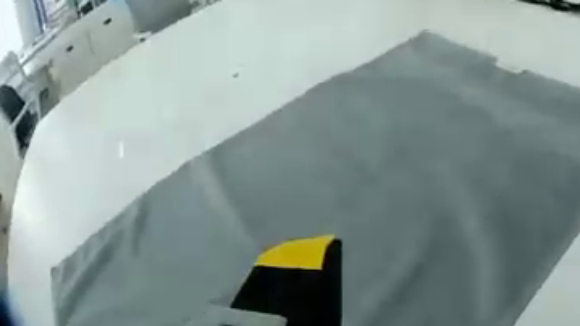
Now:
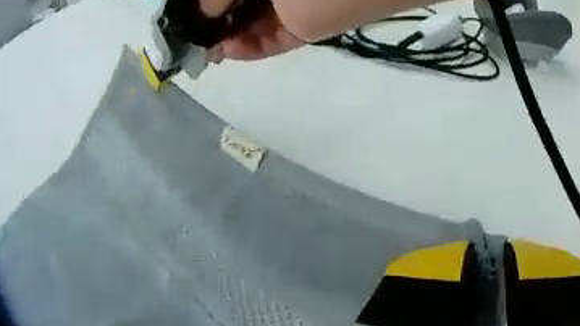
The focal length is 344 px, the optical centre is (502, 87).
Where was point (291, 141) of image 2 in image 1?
[531, 50]
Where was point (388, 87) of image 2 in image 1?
[579, 27]
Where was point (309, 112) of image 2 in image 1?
[536, 37]
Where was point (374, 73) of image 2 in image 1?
[568, 20]
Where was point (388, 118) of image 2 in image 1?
out of view
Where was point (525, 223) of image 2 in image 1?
out of view
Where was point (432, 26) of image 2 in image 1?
out of view
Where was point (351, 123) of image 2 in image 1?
[563, 43]
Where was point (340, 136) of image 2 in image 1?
[558, 48]
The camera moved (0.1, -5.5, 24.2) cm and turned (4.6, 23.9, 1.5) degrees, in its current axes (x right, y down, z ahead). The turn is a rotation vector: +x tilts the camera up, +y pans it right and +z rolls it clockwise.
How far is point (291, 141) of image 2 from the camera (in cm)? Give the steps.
Match in image 1: (531, 50)
Lens distortion: too large to triangulate
Depth by eye ≈ 22.7 cm
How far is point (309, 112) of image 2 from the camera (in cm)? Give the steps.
Match in image 1: (536, 37)
Lens distortion: too large to triangulate
Depth by eye ≈ 26.5 cm
